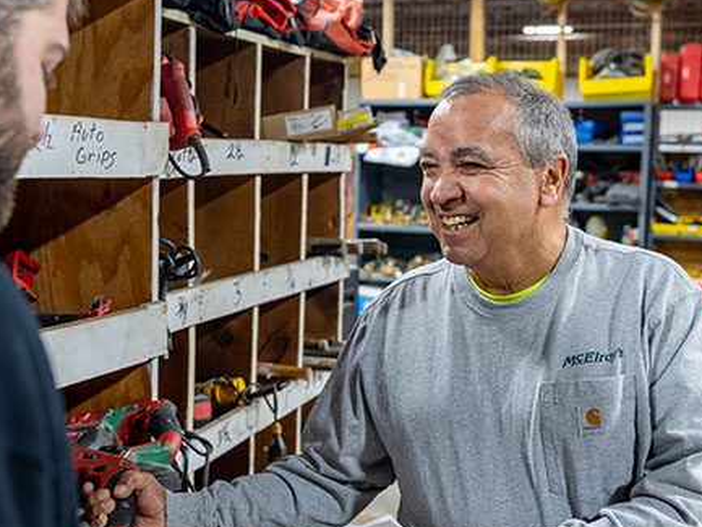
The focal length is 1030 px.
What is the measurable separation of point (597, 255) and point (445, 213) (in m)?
0.28

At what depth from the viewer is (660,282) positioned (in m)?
1.84

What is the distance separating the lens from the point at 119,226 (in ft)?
6.50

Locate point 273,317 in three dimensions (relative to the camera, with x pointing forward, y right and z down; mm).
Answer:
(3336, -253, 174)

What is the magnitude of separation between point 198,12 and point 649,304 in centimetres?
121

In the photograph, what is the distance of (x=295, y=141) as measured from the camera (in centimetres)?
289

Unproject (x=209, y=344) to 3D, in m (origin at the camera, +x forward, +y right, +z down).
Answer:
(2.95, -0.41, 0.23)

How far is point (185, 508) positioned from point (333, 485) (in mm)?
296

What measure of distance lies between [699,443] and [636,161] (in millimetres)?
7668

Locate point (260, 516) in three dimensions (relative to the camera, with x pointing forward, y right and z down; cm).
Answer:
(187, -17, 47)

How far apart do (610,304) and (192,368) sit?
40.4 inches

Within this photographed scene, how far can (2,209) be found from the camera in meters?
0.81

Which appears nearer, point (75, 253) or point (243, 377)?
point (75, 253)

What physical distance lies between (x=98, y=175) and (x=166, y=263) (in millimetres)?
533

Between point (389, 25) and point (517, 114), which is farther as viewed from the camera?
point (389, 25)

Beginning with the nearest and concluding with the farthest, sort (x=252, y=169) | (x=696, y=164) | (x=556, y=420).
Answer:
(x=556, y=420), (x=252, y=169), (x=696, y=164)

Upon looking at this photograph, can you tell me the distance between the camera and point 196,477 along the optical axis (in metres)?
2.69

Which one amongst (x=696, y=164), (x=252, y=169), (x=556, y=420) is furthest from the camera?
(x=696, y=164)

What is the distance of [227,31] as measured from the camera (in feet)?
8.07

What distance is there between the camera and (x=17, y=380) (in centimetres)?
57

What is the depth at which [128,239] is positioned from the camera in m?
1.98

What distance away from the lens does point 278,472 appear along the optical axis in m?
1.96
